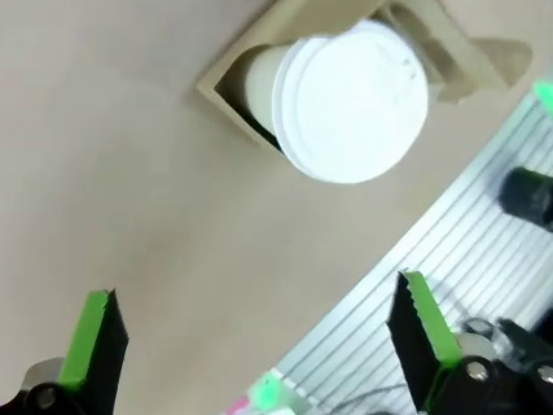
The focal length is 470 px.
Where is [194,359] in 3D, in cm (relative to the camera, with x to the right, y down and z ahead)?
(-7.9, 15.3, 44.9)

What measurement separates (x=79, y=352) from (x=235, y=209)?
0.314 m

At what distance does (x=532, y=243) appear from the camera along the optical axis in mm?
753

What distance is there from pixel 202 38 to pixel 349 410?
1.991 ft

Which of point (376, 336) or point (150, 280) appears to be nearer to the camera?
point (150, 280)

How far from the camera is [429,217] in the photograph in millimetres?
664

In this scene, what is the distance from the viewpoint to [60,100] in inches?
13.87

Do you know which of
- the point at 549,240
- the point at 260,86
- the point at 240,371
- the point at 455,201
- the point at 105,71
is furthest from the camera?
the point at 549,240

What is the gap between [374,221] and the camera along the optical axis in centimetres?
47.0

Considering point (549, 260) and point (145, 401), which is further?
point (549, 260)

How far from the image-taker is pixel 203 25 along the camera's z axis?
371 millimetres

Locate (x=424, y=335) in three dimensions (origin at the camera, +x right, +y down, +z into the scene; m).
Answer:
(0.036, 0.031, 0.107)

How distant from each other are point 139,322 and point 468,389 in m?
0.382

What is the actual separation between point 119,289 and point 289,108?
26.3 cm

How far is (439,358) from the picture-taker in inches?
3.85

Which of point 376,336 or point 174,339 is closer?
point 174,339

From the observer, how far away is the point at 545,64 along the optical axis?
0.495 metres

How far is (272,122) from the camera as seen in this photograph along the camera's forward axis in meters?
0.241

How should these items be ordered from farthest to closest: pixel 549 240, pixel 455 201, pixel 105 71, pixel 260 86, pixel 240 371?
1. pixel 549 240
2. pixel 455 201
3. pixel 240 371
4. pixel 105 71
5. pixel 260 86

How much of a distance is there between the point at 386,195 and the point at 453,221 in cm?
26.9

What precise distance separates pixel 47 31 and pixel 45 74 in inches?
1.42

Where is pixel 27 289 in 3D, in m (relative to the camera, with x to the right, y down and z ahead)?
(-0.224, 0.078, 0.382)

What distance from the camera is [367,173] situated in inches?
9.99
